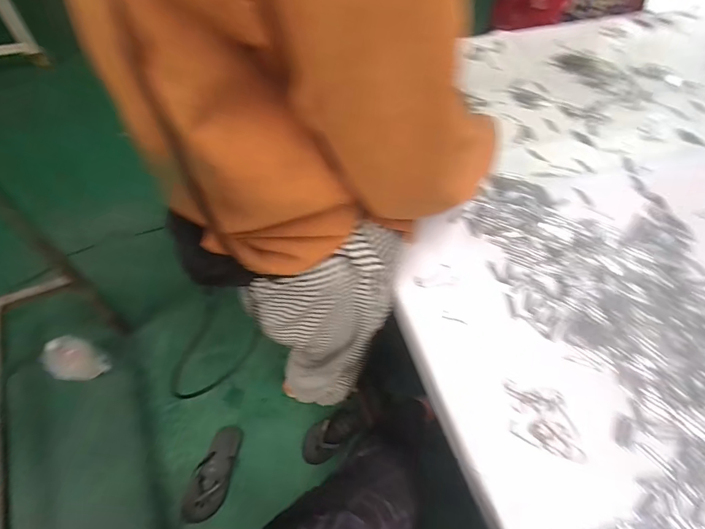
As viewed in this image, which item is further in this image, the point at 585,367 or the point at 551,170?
the point at 551,170

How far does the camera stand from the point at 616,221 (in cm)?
63.6

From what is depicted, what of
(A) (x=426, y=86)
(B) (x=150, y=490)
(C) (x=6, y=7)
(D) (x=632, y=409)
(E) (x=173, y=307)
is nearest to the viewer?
(A) (x=426, y=86)

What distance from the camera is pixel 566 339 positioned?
1.730 feet

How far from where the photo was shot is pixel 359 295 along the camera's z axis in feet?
1.593

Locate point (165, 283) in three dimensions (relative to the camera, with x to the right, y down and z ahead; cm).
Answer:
(-64.3, 6.4, 140.6)

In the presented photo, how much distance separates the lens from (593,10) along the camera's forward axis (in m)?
1.128

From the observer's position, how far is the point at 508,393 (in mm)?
481

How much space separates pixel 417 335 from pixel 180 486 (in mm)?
993

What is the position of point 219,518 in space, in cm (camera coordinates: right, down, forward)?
(-36.4, 69.8, 112.0)

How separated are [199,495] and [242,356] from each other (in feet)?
1.264

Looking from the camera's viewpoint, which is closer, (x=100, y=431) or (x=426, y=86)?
(x=426, y=86)

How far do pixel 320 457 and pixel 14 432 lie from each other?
2.835ft

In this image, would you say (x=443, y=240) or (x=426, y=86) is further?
(x=443, y=240)

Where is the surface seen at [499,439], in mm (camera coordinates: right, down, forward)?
(163, 194, 453)

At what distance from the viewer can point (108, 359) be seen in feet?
4.206

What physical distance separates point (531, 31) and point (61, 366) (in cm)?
149.3

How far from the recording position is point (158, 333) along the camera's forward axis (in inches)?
52.99

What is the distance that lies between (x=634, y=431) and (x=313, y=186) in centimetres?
45.2

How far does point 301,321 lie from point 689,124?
83.1cm

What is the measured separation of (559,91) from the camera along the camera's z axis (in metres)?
0.845

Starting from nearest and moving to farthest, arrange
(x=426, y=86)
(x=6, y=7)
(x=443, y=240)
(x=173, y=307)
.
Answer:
(x=426, y=86) < (x=443, y=240) < (x=173, y=307) < (x=6, y=7)

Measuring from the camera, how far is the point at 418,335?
0.519 metres
